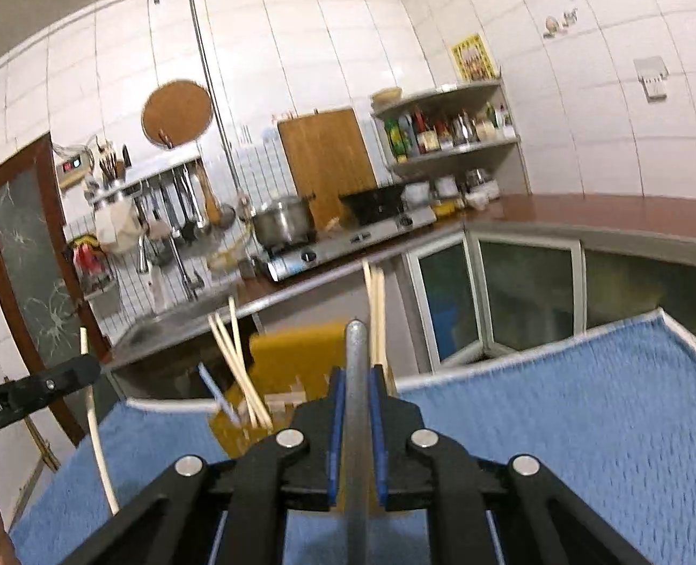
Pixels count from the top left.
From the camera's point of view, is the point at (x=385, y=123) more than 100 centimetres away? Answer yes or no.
yes
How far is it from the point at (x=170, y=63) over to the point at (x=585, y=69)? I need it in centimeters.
about 197 centimetres
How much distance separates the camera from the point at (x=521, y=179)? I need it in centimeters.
about 154 centimetres
